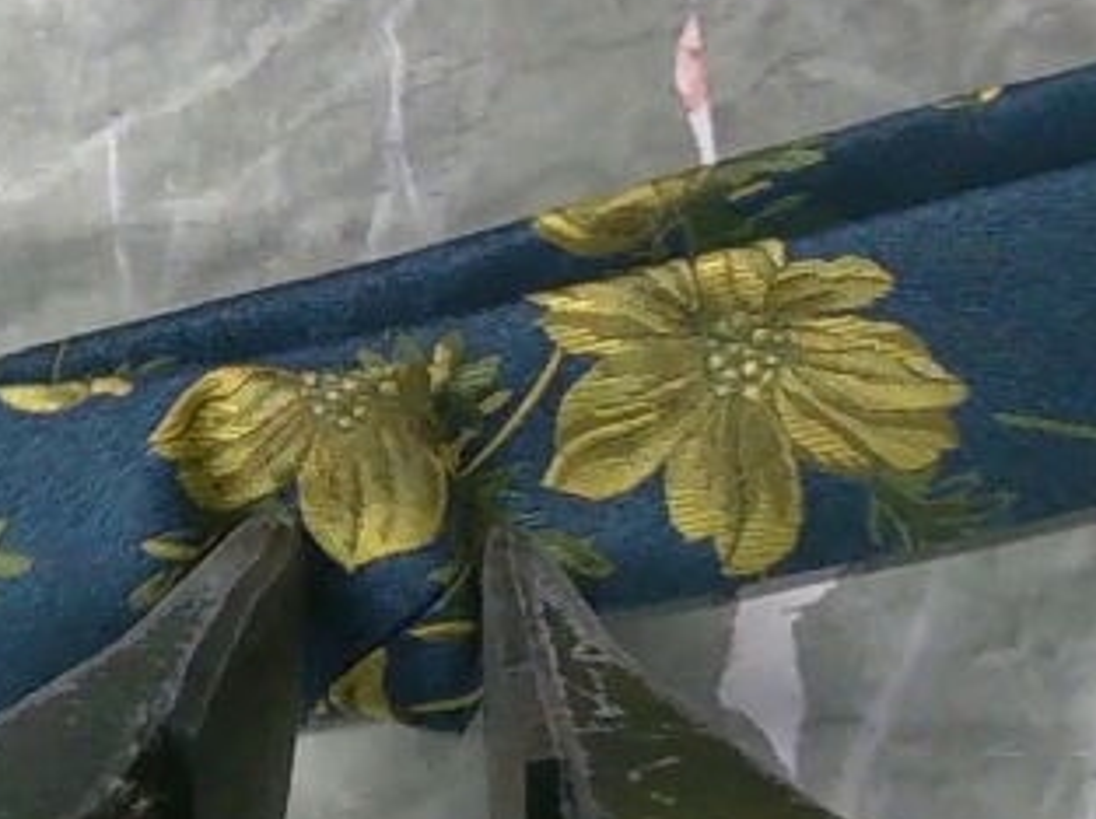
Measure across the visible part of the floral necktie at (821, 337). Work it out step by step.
True size ≈ 4.5 cm
Edge pixels: (773, 149), (878, 556)
Size in the image = √((878 − 773)² + (556 − 149)²) = 420 px
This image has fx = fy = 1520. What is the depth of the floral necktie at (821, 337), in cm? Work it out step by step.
Distance from the camera = focal length × true size ÷ size in the image = 1520 × 4.5 ÷ 420 = 16.3 cm
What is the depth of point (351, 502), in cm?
14.5
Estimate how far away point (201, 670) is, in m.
0.10
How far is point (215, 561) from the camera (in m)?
0.13
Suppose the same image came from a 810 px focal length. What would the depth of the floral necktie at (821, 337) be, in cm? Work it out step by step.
Distance from the camera = focal length × true size ÷ size in the image = 810 × 4.5 ÷ 420 = 8.7 cm
